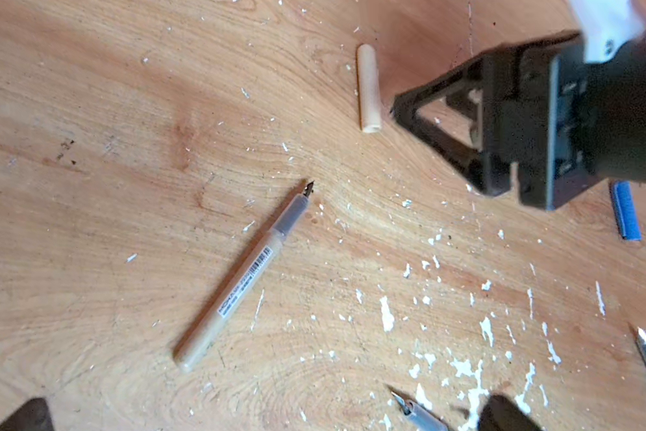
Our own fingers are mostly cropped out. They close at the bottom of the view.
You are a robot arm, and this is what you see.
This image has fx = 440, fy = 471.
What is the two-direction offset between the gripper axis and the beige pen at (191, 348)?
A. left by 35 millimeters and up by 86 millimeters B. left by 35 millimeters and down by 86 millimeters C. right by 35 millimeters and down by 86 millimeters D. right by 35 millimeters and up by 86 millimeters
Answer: B
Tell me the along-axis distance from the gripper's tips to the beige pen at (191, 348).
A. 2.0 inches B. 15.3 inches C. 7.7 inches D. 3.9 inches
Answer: D
